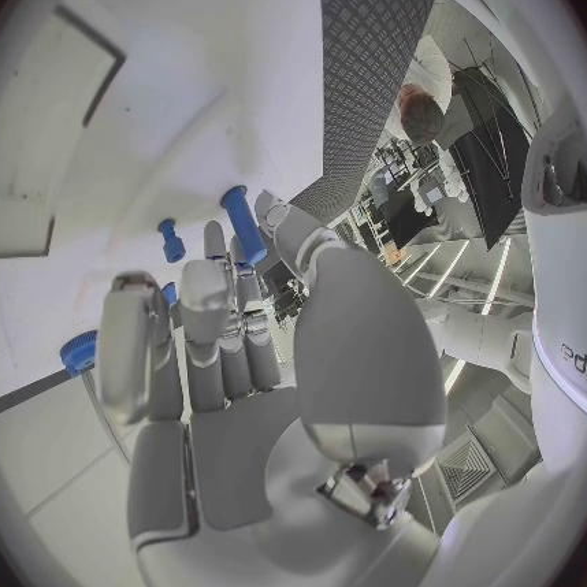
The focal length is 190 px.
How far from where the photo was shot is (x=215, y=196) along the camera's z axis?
110 mm

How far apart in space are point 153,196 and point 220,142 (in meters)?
0.042

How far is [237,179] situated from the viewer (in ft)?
0.371

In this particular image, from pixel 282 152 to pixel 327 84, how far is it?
5.2 centimetres

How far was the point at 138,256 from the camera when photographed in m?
0.101

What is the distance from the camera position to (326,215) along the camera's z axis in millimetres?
434

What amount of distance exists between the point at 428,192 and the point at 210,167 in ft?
8.941

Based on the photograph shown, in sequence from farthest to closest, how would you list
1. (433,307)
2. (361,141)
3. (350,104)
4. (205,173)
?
(433,307), (361,141), (350,104), (205,173)

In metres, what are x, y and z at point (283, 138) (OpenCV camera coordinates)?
(-0.006, -0.085, 0.109)

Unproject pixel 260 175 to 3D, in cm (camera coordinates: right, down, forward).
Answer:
(-2.5, -7.2, 12.8)

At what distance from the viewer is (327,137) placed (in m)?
0.144

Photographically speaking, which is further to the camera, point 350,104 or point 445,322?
point 445,322

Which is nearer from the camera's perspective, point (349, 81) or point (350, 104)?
point (349, 81)

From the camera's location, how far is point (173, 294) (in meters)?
0.173

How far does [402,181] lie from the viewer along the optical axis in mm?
1905

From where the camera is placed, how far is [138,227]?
81mm

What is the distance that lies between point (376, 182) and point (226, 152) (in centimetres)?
199.6
